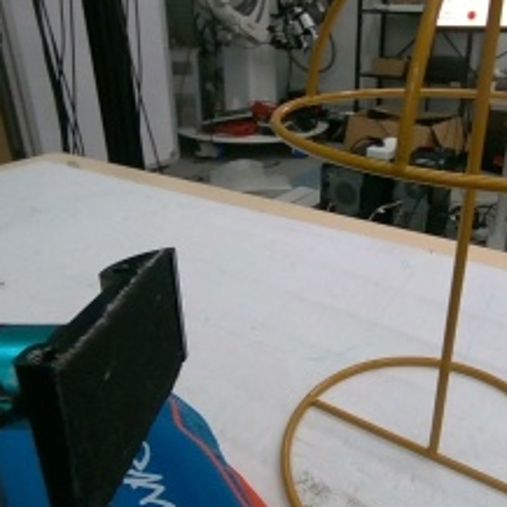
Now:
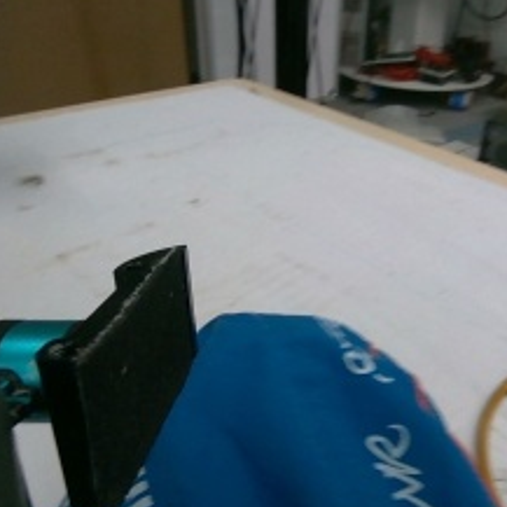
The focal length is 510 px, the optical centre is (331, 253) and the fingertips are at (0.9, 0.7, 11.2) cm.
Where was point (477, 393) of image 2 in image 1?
[283, 411]
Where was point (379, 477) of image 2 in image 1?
[129, 489]
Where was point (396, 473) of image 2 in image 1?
[142, 482]
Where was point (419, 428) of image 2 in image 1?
[166, 444]
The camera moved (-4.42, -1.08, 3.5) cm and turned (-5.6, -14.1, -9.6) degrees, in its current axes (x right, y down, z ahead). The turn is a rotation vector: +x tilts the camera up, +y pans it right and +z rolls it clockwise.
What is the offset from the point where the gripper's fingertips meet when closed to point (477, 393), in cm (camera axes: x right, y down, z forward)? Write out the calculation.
Same point in image 1: (283, 411)
Lens distortion: small
Without the rotation = (283, 411) rotated by (5.6, 14.1, 9.6) degrees = (387, 358)
Parallax in x = 387 - 477 = -90 px
Pixels from centre = 387 - 331 = 56 px
Depth = (focal length * move right - pixels from centre * move ahead) / parallax = (510 * (-4.42) - 56 * 3.5) / (-90) = (-2254.2 - 196) / (-90) = -2450.2 / (-90) = 27.2 cm
Right of the camera = (x - centre x) * depth / focal length = (477 - 331) * 27.2 / 510 = 7.8 cm
Down from the camera = (y - centre y) * depth / focal length = (393 - 253) * 27.2 / 510 = 7.5 cm
From the fingertips = (right, down, depth) - fingertips = (7.8, 7.5, 27.2) - (0.9, 0.7, 11.2) = (6.9, 6.8, 16.0) cm
Would closing now pinch that exact spot? no
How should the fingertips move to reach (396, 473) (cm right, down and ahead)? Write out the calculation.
Same point in image 1: (142, 482)
Lens distortion: small
Without the rotation = (142, 482) rotated by (5.6, 14.1, 9.6) degrees = (251, 391)
Parallax in x = 251 - 396 = -145 px
Pixels from centre = 251 - 331 = -80 px
Depth = (focal length * move right - pixels from centre * move ahead) / parallax = (510 * (-4.42) - (-80) * 3.5) / (-145) = (-2254.2 - (-280)) / (-145) = -1974.2 / (-145) = 13.6 cm
Right of the camera = (x - centre x) * depth / focal length = (396 - 331) * 13.6 / 510 = 1.7 cm
Down from the camera = (y - centre y) * depth / focal length = (473 - 253) * 13.6 / 510 = 5.9 cm
From the fingertips = (right, down, depth) - fingertips = (1.7, 5.9, 13.6) - (0.9, 0.7, 11.2) = (0.8, 5.2, 2.4) cm
Would closing now pinch that exact spot? no
